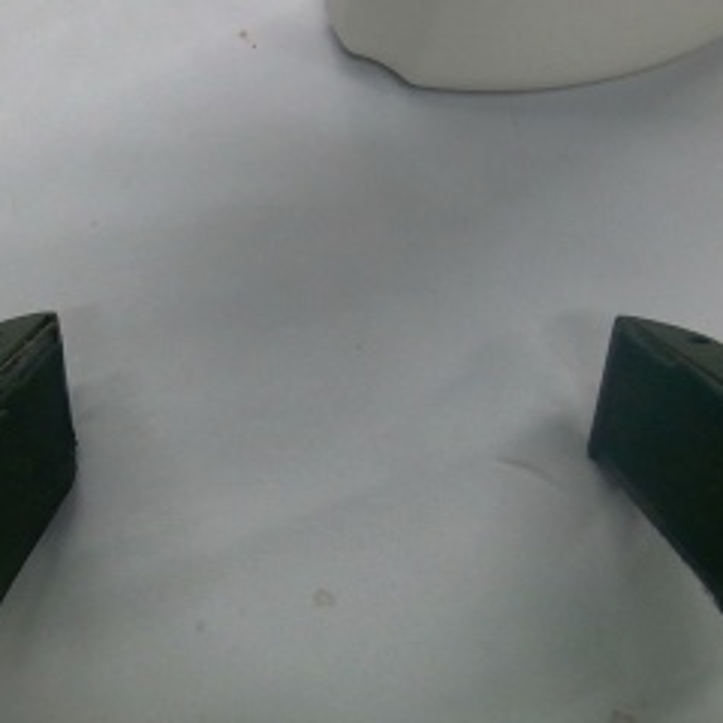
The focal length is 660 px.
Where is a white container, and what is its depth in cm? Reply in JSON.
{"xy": [453, 43], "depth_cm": 13.9}
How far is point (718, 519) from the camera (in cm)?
7.2
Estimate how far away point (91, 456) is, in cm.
10.3
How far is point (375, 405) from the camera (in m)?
0.11
